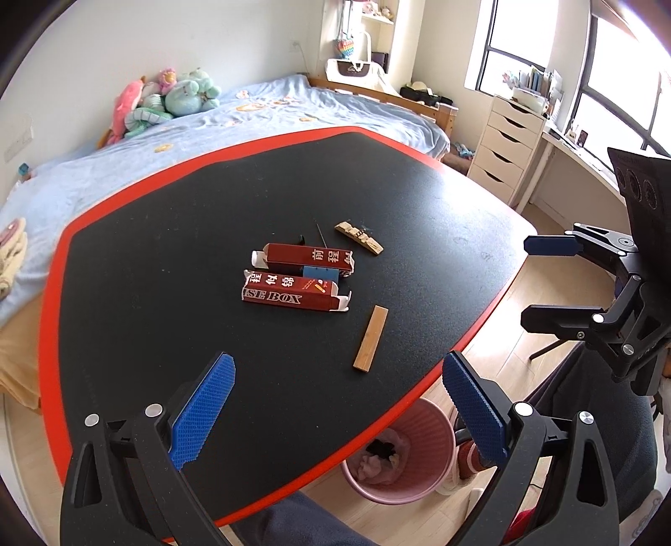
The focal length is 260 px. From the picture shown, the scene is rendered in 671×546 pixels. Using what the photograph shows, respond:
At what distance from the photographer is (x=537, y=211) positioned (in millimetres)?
1457

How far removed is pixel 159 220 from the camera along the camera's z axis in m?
0.278

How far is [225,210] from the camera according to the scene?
0.297 metres

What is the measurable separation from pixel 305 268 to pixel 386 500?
38.0 centimetres

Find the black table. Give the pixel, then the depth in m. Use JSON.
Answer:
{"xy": [168, 252], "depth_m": 0.243}

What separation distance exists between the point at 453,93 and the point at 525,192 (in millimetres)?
1115

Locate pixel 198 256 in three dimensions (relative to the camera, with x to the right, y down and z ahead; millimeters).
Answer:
(-147, -30, 243)

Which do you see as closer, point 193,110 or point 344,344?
point 344,344

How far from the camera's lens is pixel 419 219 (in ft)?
1.048

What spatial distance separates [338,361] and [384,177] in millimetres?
314

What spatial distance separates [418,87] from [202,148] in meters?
1.948

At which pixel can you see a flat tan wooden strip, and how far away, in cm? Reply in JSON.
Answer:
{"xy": [371, 338], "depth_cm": 19.9}

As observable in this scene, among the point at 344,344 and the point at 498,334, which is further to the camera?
the point at 498,334

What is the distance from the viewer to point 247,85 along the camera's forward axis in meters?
1.159

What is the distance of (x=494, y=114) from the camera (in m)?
1.059

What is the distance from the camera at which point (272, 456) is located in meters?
0.138

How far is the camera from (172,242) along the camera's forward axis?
0.833 feet

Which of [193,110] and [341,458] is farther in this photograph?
[193,110]

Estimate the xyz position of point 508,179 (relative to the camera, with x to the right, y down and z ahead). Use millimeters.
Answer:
(1014, -632, 1214)
